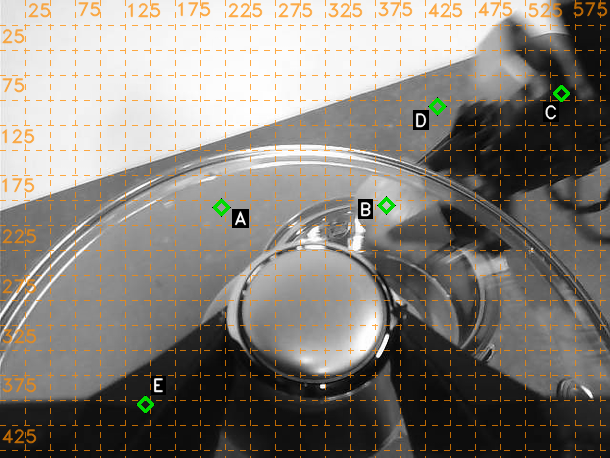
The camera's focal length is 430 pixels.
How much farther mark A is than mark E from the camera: 130 mm.
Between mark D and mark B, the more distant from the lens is mark D.
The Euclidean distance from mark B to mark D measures 759 mm.
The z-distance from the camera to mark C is 241 mm.
